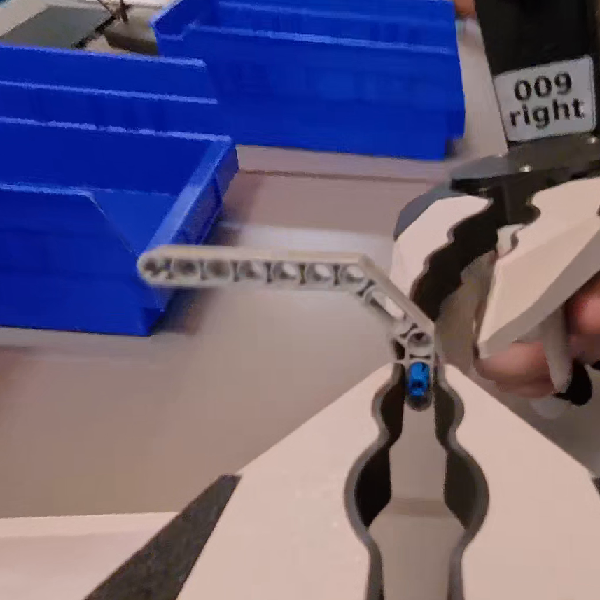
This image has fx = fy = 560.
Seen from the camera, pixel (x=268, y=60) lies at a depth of 23.7 in.
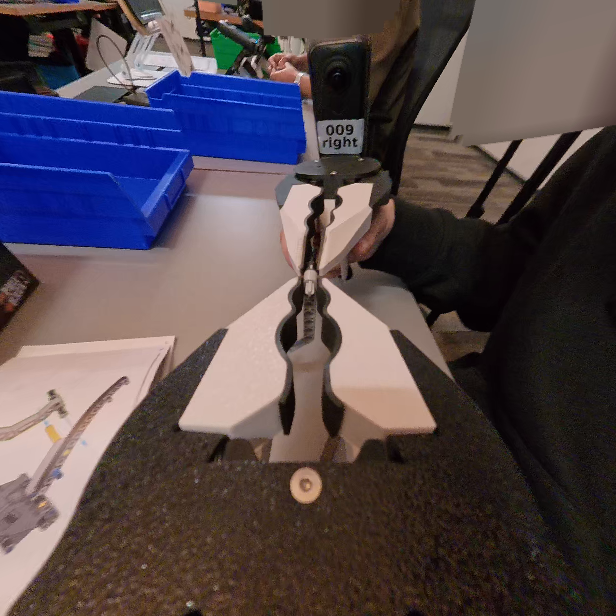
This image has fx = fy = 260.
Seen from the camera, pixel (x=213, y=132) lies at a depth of 19.9 in.
